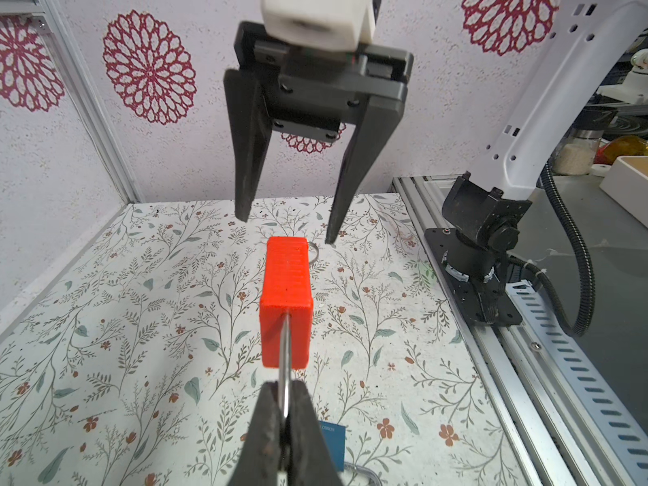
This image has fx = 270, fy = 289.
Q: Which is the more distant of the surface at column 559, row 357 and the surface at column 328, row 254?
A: Probably the surface at column 328, row 254.
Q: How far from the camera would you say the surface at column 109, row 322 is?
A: Somewhere near 39.8 cm.
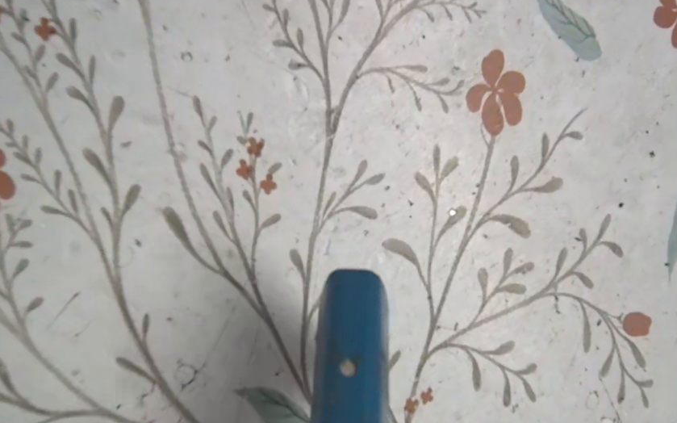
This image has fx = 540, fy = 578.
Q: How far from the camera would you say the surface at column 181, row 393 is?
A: Somewhere near 12.6 cm.
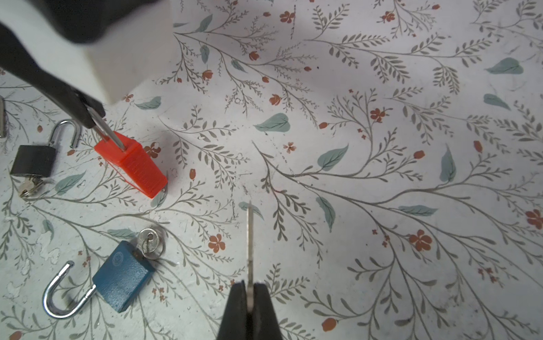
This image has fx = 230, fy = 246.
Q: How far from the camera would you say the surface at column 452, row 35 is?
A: Somewhere near 25.1 cm.
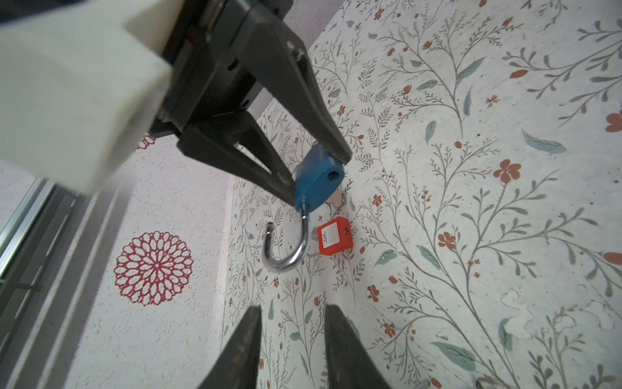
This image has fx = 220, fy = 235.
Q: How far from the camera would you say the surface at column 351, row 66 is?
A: Somewhere near 39.7 cm.
